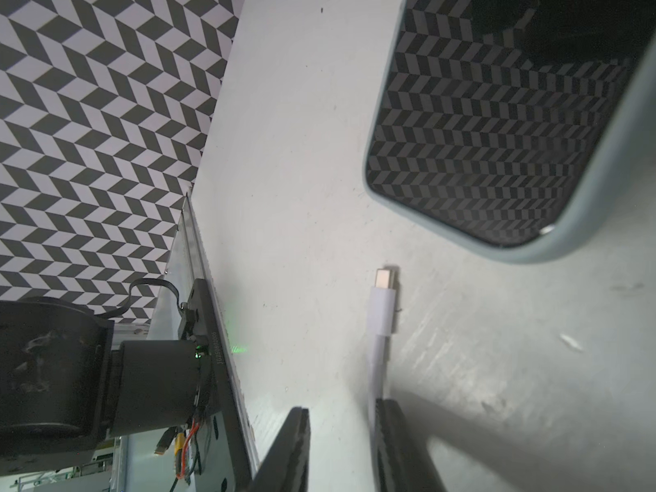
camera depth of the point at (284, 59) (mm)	205
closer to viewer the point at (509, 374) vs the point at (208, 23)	point at (509, 374)
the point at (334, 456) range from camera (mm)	112
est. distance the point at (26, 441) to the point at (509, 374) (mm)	216
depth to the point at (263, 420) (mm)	151
